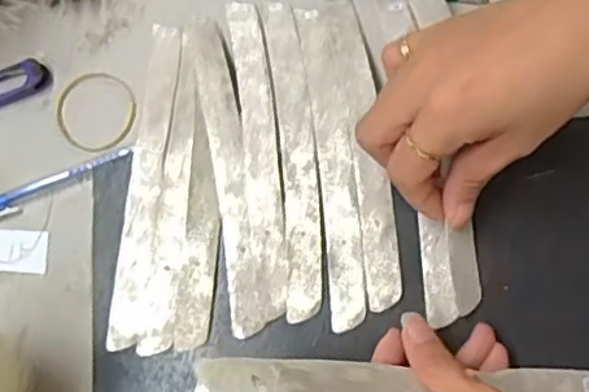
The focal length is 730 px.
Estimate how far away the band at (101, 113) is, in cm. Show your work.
Endpoints: (96, 71), (96, 155)
Actual size ≈ 4.9 cm
Size in pixels = 155 - 71 = 84 px
Depth = focal length × actual size / size in pixels = 730 × 4.9 / 84 = 42.6 cm
